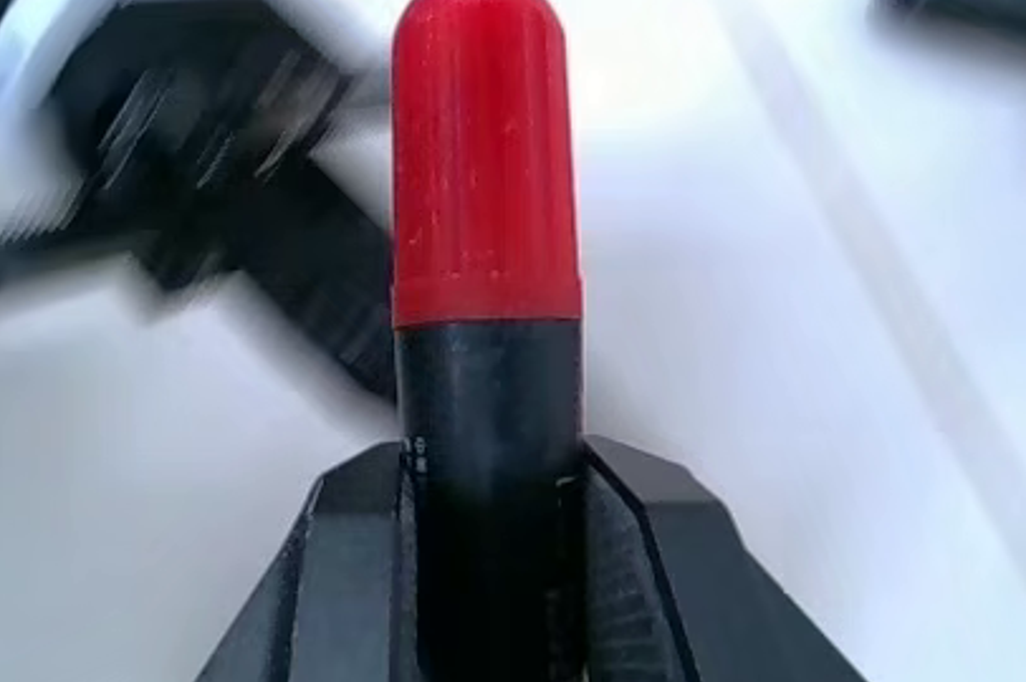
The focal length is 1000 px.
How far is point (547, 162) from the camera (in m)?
0.095
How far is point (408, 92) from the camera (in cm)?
9.6
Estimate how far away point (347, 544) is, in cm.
7.6
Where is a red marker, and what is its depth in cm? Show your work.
Pixel: (486, 162)
Edge pixels: (413, 486), (579, 480)
Apparent size = √((579 − 413)² + (486 − 480)²) = 166 px
Physical size ≈ 1.5 cm
Depth = focal length × physical size ÷ apparent size = 1000 × 1.5 ÷ 166 = 9.0 cm
